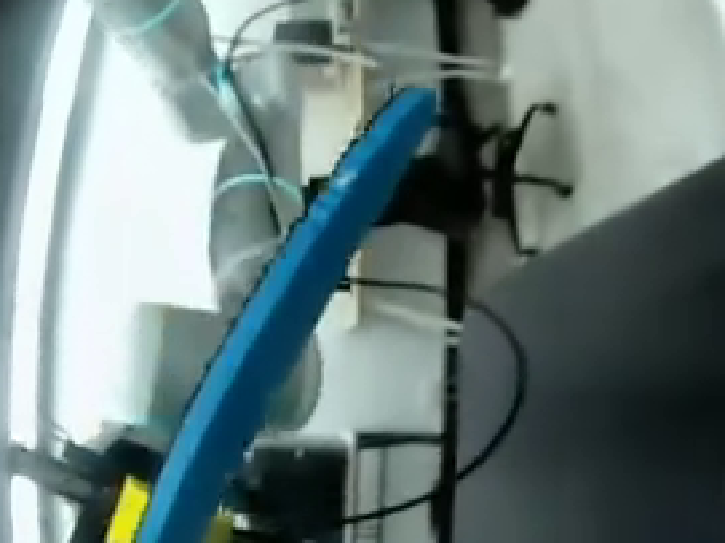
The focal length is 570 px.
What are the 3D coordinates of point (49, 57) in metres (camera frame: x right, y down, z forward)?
(-1.743, -1.310, 2.746)

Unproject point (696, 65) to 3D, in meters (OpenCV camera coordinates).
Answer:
(0.928, -0.603, 1.303)

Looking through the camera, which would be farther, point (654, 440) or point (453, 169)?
point (453, 169)

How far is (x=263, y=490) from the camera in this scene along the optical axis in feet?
8.51

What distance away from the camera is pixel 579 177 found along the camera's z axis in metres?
2.02

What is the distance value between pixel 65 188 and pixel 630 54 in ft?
10.29

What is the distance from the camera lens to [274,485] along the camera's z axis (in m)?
2.61

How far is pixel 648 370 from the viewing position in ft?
1.30

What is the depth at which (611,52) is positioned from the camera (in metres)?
1.76

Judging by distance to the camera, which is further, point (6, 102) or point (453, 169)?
point (6, 102)

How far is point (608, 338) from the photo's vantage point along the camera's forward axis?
0.47 metres

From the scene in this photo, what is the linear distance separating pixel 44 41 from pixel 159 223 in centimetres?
146.2

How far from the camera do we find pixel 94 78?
3322 mm

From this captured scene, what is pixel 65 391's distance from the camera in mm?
2981

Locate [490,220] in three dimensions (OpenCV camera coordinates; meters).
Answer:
(0.682, -0.280, 2.957)

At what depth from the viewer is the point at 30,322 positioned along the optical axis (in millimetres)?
2665

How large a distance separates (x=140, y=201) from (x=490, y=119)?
2.07 m

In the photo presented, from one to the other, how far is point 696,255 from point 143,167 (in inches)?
131.89

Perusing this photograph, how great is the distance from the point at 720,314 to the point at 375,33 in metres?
3.62

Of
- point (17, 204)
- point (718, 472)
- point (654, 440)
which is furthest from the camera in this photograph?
point (17, 204)

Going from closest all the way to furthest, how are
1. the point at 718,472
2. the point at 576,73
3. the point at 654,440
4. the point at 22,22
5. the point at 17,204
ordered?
1. the point at 718,472
2. the point at 654,440
3. the point at 576,73
4. the point at 17,204
5. the point at 22,22

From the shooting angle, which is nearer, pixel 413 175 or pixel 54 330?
pixel 413 175

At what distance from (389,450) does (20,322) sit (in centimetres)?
215.4
